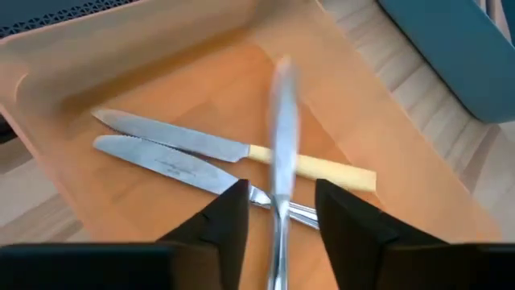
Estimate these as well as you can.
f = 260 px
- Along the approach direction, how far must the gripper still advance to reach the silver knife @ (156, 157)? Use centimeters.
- I'd say 5.9 cm.
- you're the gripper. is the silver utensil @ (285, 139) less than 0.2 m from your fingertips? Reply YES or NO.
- YES
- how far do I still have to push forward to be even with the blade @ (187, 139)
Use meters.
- Looks like 0.076 m.
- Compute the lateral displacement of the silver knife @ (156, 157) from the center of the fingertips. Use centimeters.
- 7.7 cm to the left, approximately.
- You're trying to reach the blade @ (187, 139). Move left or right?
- left
